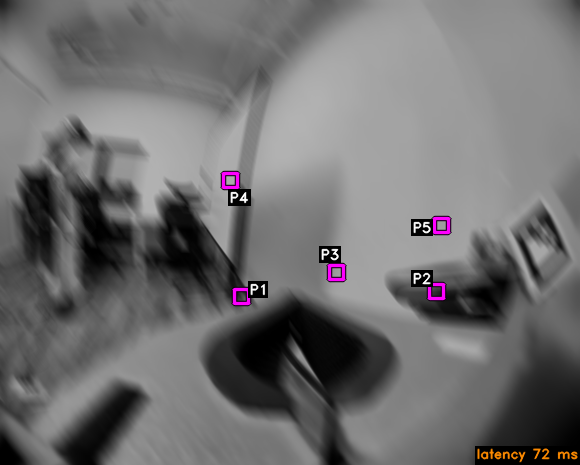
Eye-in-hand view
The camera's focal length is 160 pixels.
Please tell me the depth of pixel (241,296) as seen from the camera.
Approx. 1801 millimeters
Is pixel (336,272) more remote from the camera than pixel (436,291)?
Yep
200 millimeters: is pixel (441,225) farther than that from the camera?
Yep
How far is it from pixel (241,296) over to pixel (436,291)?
Approx. 1970 millimeters
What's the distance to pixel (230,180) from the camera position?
Approx. 745 millimeters
